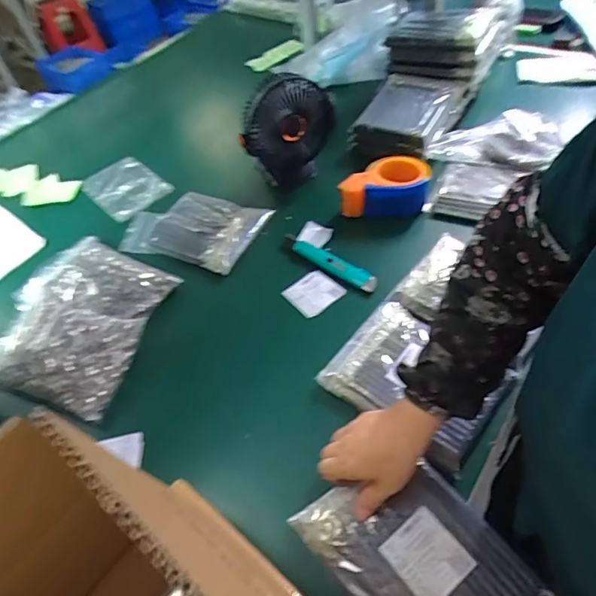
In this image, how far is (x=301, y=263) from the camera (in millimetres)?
684

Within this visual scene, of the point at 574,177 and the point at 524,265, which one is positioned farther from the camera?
the point at 524,265

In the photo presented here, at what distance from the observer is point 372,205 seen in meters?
0.70

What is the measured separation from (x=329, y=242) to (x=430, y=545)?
436 mm

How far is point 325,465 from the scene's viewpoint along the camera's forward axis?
1.458ft

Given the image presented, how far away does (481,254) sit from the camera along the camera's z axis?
1.189 ft

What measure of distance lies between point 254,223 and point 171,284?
0.18 meters

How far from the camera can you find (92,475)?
0.640 ft

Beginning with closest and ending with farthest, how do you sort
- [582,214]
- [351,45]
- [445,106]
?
[582,214]
[445,106]
[351,45]

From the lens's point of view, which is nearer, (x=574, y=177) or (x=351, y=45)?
(x=574, y=177)

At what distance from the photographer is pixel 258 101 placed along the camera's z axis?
2.177 feet

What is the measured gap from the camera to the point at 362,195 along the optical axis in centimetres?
71.4

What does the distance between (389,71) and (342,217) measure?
36.5 centimetres

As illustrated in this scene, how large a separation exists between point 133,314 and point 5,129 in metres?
1.14

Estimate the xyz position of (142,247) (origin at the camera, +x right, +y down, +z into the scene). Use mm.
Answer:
(-268, -86, 756)

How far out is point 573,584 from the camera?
13.65 inches

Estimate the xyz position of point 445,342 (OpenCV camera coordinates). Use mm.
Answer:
(126, 37, 373)

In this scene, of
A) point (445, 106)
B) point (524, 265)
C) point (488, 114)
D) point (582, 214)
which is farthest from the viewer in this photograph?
point (488, 114)

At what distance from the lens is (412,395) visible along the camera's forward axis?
1.284ft

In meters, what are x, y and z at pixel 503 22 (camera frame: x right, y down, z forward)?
(0.432, -0.578, 0.921)

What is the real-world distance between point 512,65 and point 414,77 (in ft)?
1.41

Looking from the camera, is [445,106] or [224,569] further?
[445,106]

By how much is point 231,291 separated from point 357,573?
0.41 metres
